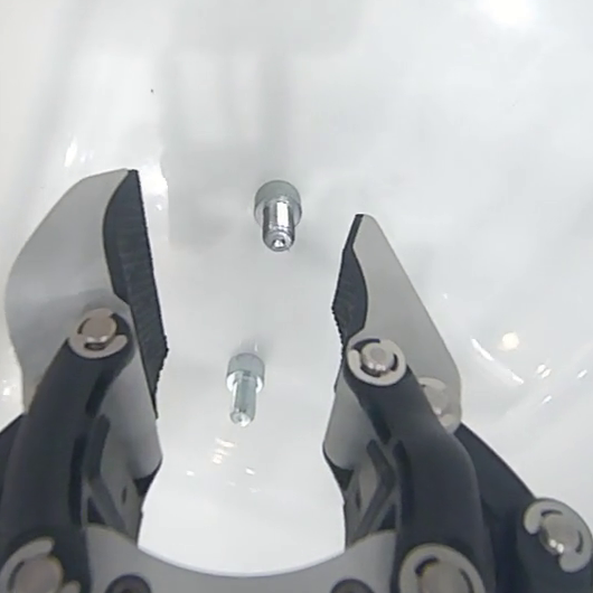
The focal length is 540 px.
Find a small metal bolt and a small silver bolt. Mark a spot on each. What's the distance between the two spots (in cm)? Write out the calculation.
Small metal bolt: at (280, 204), depth ≈ 14.1 cm
Small silver bolt: at (244, 372), depth ≈ 17.2 cm
Difference in the image plane ≈ 5.3 cm
Depth difference = 17.2 - 14.1 = 3.1 cm
Straight-line distance = sqrt(difference in the image plane^2 + depth difference^2) = sqrt(5.3^2 + 3.1^2) = 6.1 cm
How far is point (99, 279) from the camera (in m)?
0.098
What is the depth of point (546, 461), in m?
0.197
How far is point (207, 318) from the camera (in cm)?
17.0
